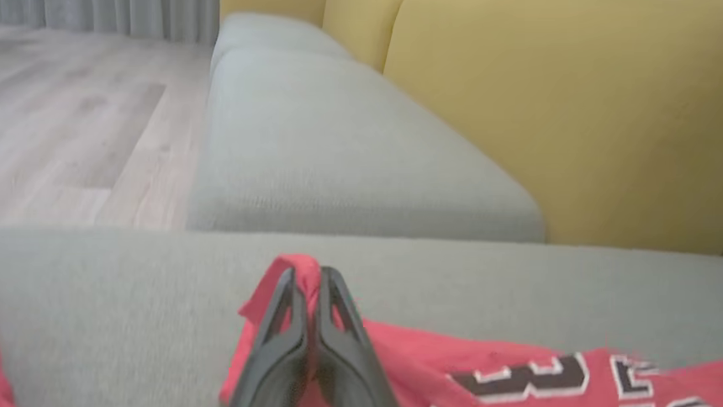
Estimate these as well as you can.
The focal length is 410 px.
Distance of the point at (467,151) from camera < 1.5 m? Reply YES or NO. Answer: YES
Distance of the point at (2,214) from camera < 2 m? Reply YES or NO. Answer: YES
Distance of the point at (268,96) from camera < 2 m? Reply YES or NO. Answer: YES
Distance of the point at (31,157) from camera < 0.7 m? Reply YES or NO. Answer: NO
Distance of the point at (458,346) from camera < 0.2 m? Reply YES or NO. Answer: NO
